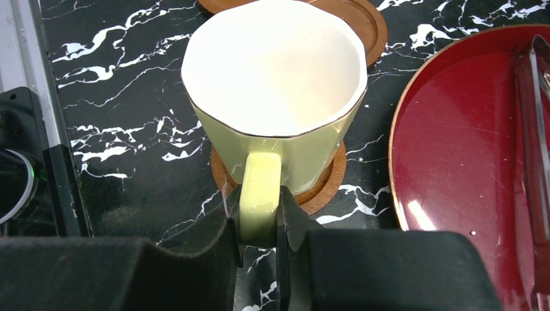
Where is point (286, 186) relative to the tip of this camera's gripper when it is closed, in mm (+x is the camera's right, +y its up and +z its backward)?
(14, 3, -2)

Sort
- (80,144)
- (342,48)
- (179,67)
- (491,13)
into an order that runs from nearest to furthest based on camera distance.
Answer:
(342,48), (80,144), (179,67), (491,13)

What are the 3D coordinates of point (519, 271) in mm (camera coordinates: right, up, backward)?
(177, -82, -201)

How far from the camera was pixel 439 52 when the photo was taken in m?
0.248

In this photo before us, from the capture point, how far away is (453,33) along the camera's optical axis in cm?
28.6

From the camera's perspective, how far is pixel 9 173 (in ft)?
0.666

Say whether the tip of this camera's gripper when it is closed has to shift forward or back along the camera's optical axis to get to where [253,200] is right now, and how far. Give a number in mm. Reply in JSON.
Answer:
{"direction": "back", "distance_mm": 41}

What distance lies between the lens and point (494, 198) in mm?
222

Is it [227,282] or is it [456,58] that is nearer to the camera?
[227,282]

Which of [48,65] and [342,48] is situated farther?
[48,65]

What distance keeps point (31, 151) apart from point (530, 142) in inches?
16.28

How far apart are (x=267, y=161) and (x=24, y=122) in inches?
10.33

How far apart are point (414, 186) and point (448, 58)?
0.422 ft

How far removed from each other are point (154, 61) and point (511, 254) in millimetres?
346

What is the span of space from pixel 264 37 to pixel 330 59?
0.114 ft

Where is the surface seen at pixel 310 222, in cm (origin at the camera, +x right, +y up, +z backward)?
(1.2, -2.1, -9.3)

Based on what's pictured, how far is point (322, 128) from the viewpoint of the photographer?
11.2 centimetres

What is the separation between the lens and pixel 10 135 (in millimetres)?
247

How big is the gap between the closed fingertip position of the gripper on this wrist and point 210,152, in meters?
0.106

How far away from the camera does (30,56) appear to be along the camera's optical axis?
0.929 feet

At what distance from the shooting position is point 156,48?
0.282m

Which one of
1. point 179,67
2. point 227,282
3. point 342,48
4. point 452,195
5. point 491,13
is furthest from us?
point 491,13

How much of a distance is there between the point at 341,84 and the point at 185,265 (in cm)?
10.4

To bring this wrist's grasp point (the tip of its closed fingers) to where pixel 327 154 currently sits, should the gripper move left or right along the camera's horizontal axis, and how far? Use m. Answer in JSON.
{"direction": "right", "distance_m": 0.033}

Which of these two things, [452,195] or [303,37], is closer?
[303,37]

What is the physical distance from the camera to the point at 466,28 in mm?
288

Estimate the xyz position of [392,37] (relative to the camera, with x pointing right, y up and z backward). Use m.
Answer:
(0.119, 0.124, -0.285)
